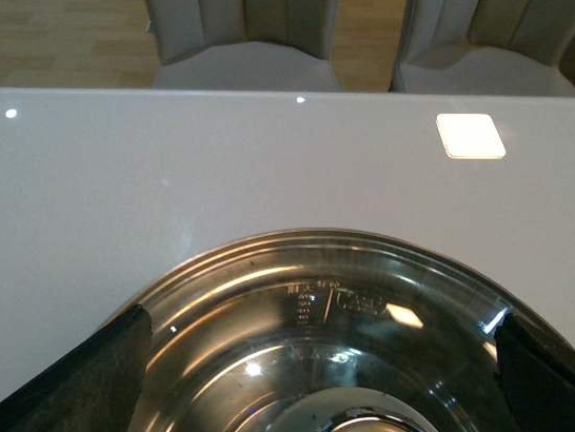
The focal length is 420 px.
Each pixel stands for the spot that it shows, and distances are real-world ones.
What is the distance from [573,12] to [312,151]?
100.3cm

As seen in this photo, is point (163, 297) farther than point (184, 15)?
No

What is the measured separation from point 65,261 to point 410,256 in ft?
1.028

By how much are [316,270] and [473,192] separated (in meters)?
0.304

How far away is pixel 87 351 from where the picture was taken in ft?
0.257

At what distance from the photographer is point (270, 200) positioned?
43.2 cm

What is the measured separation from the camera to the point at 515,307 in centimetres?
20.4

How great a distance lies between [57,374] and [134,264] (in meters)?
0.324

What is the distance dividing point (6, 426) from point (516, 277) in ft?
1.365

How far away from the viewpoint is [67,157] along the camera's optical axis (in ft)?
1.518

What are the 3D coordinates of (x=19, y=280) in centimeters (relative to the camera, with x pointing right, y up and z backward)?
(-23.9, -5.8, -36.6)

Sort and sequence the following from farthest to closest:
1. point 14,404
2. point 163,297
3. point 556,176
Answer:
point 556,176
point 163,297
point 14,404

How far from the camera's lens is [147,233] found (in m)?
0.402

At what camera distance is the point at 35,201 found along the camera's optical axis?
423 millimetres

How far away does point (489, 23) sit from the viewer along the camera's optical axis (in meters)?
1.161

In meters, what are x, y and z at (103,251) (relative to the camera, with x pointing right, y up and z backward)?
(-0.172, -0.033, -0.388)

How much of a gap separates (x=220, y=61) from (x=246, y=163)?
753 mm

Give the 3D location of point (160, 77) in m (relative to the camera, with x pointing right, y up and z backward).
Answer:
(-0.322, 0.351, -1.075)

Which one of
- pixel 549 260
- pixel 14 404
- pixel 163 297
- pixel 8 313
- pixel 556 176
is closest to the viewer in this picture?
pixel 14 404

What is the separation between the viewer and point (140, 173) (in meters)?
0.451

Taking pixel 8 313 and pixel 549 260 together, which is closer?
pixel 8 313

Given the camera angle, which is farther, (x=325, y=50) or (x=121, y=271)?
(x=325, y=50)

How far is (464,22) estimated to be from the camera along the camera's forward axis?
3.803 feet
